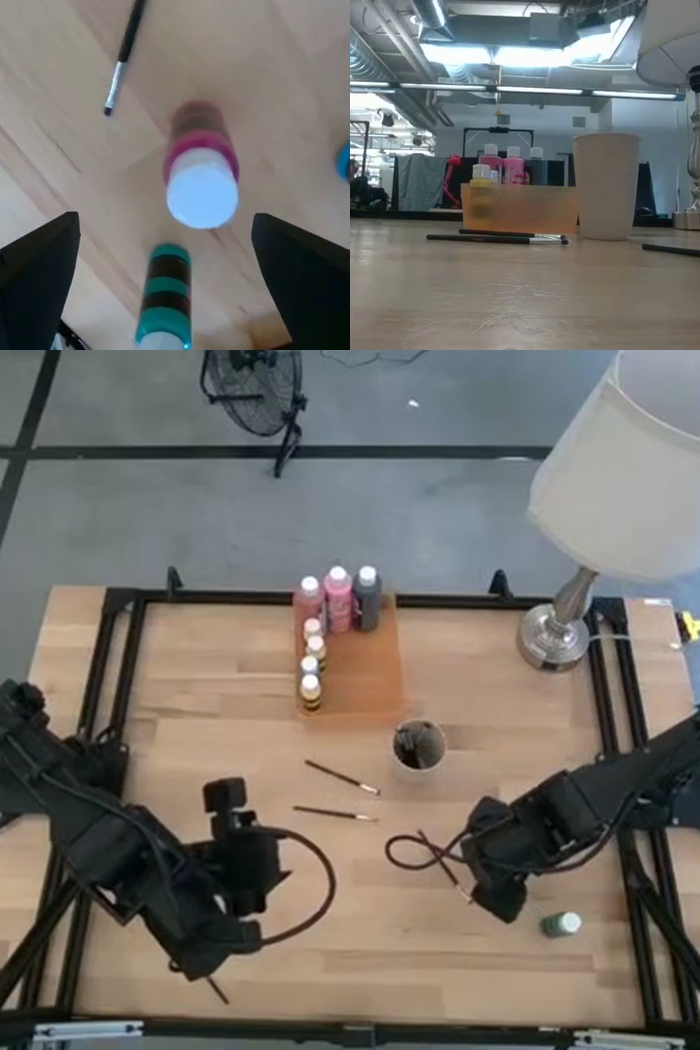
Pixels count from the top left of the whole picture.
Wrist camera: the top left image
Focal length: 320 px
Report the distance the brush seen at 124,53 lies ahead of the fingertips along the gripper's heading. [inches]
4.3

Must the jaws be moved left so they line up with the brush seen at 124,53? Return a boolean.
True

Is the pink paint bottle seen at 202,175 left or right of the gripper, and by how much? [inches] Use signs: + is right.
+0.5

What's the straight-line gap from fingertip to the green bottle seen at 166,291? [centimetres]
11.1

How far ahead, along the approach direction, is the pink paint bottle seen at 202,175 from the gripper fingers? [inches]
0.4

